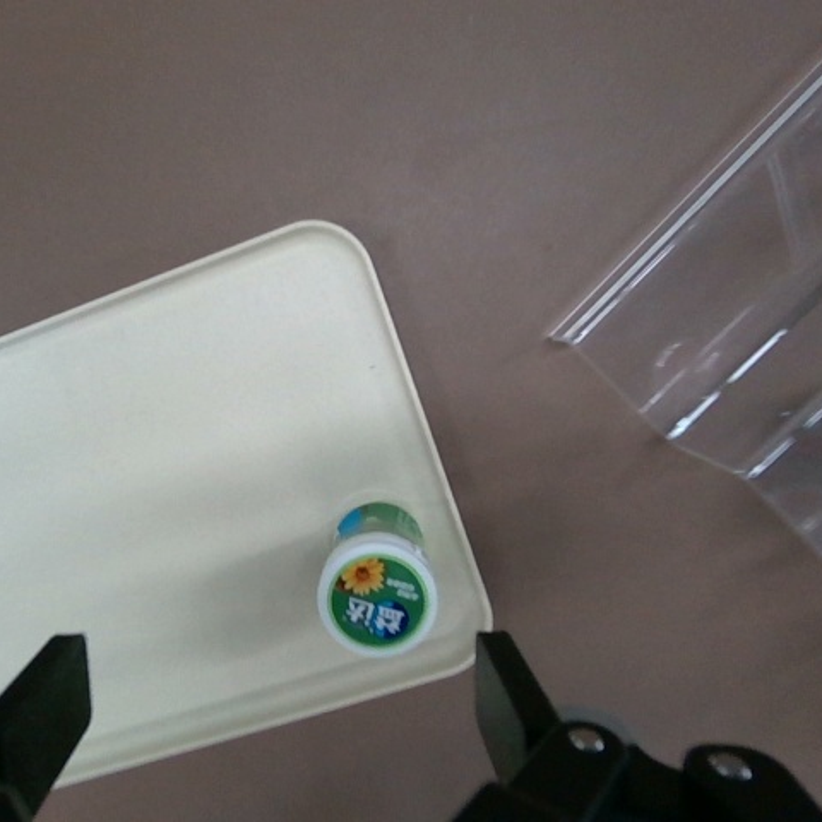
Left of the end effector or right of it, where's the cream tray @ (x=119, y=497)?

left

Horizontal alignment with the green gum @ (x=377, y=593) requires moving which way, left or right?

right

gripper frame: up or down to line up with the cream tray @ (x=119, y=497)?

down

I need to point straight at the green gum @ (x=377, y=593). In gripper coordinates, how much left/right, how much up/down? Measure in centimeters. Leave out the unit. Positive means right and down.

3.1, 4.7

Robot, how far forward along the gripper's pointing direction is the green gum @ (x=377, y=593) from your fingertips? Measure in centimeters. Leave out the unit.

14.0

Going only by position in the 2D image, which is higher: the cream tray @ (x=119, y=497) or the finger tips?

the cream tray @ (x=119, y=497)

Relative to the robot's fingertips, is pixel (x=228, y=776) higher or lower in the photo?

lower

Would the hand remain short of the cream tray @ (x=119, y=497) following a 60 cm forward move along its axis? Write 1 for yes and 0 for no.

0

